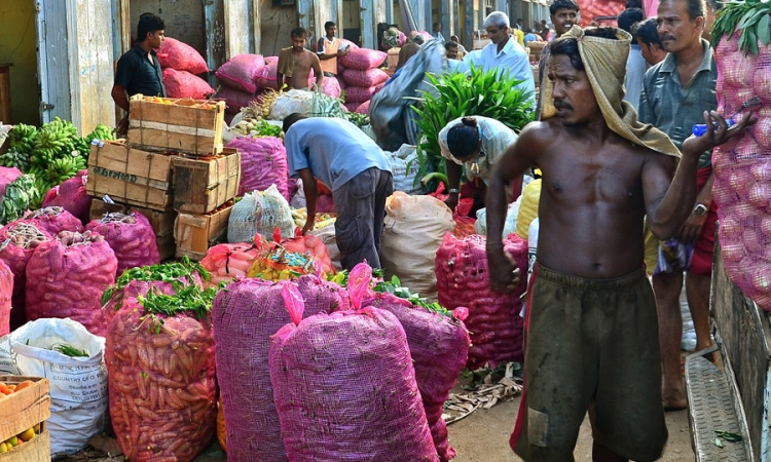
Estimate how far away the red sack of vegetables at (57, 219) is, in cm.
588.3
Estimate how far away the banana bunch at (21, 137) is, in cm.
798.0
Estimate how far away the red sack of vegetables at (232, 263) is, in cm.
511.7
